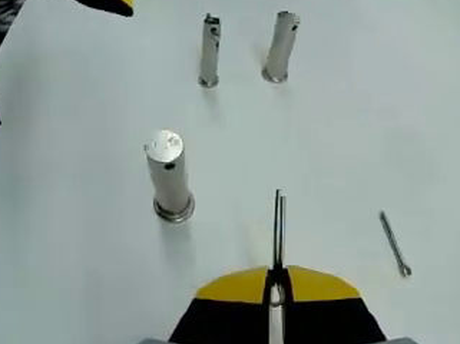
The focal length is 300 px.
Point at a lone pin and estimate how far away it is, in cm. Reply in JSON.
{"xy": [166, 172], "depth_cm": 14.1}
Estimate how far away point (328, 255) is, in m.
0.18
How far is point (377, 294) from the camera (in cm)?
16.8
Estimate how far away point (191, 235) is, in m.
0.18
